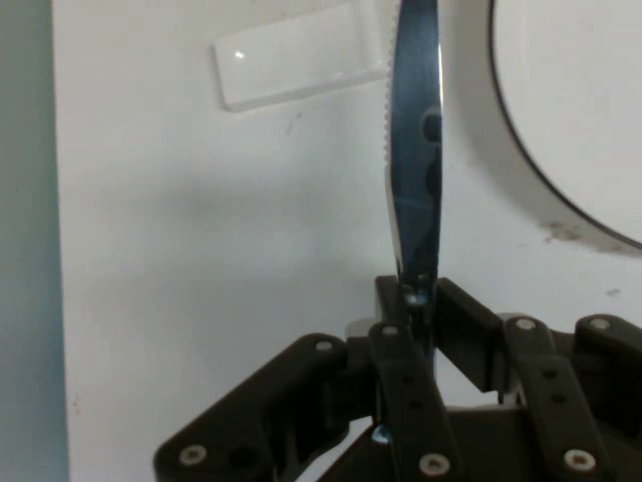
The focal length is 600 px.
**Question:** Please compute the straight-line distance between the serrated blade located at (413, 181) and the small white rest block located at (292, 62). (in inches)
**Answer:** Just about 4.5 inches.

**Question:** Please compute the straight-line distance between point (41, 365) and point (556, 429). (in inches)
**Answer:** Just about 12.2 inches.

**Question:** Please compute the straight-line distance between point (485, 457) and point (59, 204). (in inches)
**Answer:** Just about 10.6 inches.

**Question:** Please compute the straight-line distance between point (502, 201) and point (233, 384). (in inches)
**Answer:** Just about 6.1 inches.

